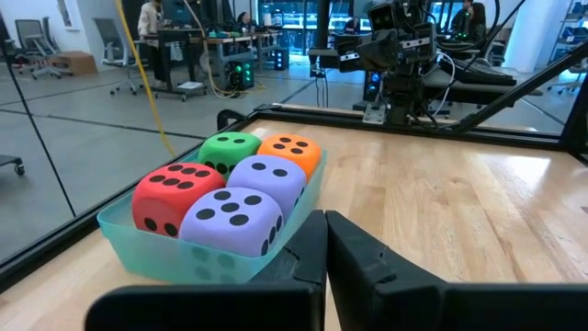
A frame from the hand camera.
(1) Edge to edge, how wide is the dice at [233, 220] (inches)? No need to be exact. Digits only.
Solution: 3
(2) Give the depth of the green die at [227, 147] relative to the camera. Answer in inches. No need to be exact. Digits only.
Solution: 16
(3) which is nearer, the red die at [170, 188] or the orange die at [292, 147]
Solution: red die
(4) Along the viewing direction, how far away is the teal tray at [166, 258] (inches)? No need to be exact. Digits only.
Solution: 11
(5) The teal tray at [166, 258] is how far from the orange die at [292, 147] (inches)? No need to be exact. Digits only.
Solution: 8
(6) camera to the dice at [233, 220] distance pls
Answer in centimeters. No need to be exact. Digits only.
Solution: 26
